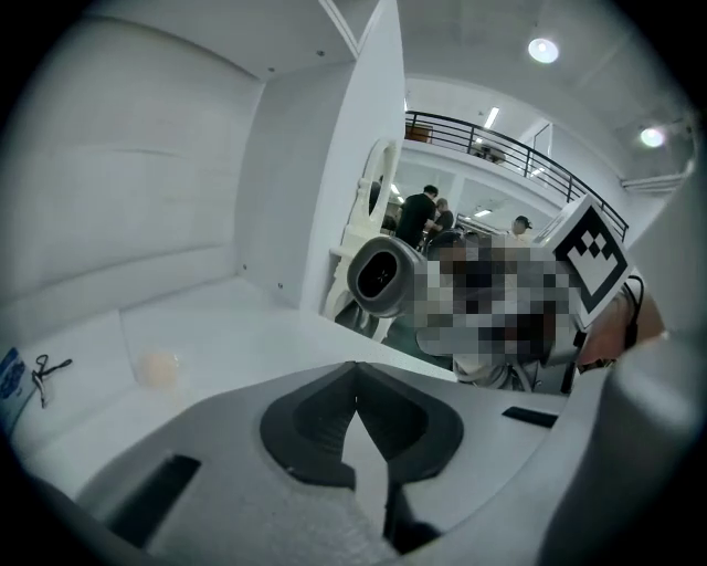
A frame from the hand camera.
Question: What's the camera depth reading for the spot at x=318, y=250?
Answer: 821 mm

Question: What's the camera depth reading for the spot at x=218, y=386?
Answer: 150 mm

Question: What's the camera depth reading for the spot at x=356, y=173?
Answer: 844 mm

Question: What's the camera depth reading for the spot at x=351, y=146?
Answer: 689 mm

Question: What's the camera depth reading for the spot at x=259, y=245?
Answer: 341 mm

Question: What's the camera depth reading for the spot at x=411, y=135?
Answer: 2824 mm

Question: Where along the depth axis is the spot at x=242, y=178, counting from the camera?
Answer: 317 mm

